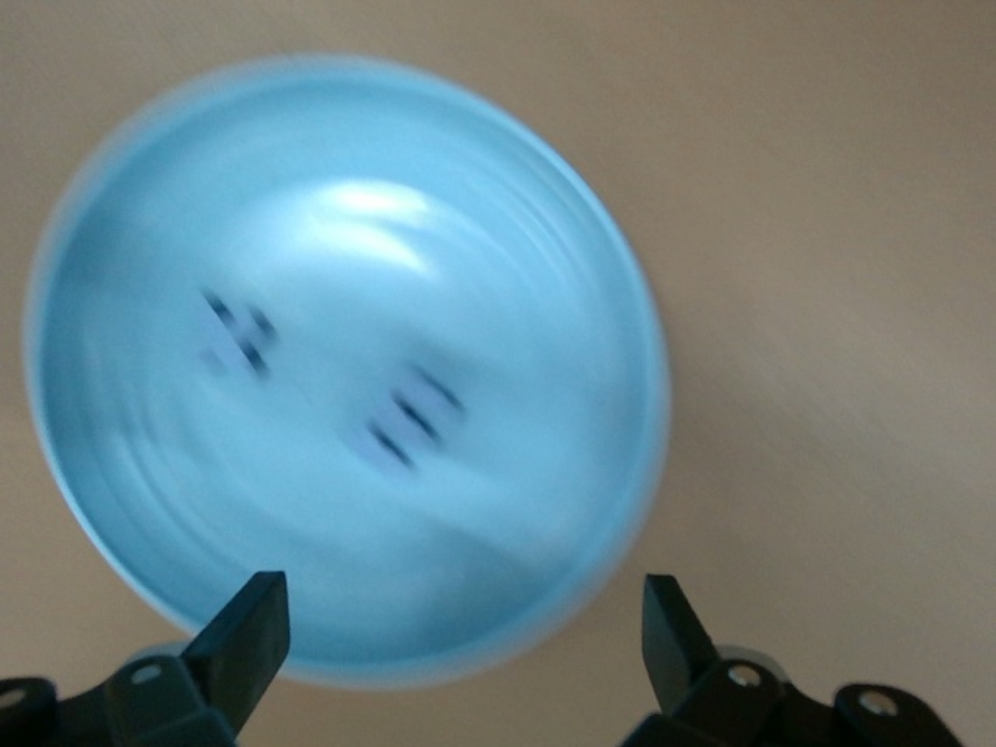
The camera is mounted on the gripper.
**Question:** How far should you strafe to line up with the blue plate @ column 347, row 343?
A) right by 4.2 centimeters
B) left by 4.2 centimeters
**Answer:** B

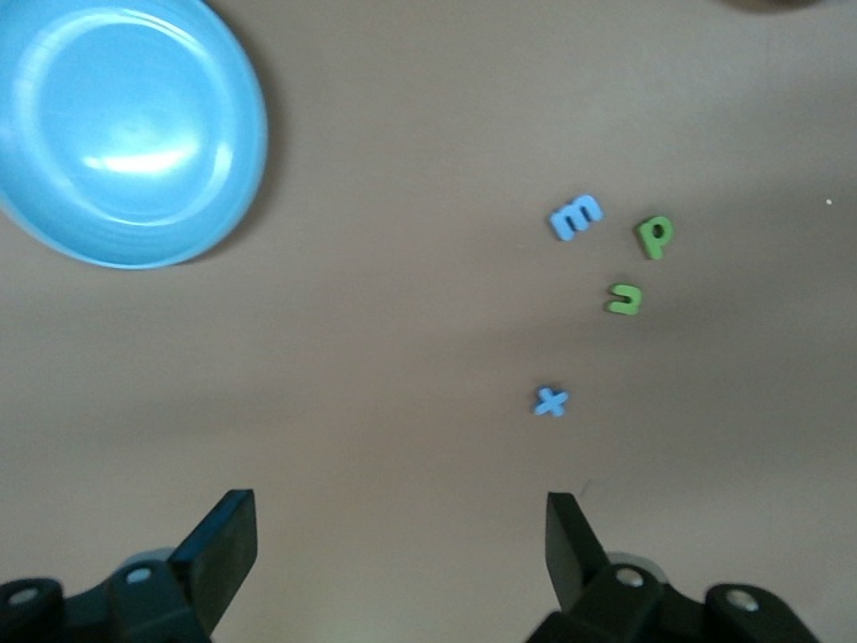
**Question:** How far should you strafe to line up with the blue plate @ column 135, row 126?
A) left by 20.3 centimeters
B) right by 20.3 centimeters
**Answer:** A

